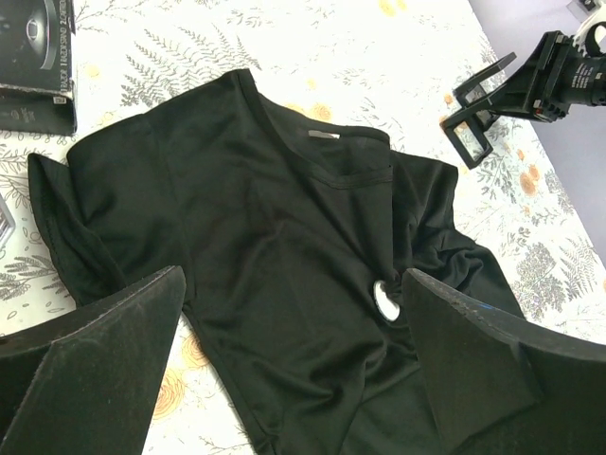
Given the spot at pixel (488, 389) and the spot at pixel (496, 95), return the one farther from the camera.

Between the spot at pixel (488, 389) and the spot at pixel (496, 95), the greater distance from the camera belongs to the spot at pixel (496, 95).

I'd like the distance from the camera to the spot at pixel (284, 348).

The spot at pixel (284, 348) sits 31.4 cm from the camera.

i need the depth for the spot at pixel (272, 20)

From where the picture was taken, the spot at pixel (272, 20) is about 42.7 cm away.

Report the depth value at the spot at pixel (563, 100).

The spot at pixel (563, 100) sits 48.2 cm from the camera.

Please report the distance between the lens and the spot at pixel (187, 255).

Along the camera's viewing axis, the spot at pixel (187, 255) is 29.5 cm out.

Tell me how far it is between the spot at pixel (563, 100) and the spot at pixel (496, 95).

Taking depth into account, the spot at pixel (563, 100) and the spot at pixel (496, 95) are 8.5 cm apart.

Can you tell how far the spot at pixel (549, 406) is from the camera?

In this image, the depth of the spot at pixel (549, 406) is roughly 6.3 cm.

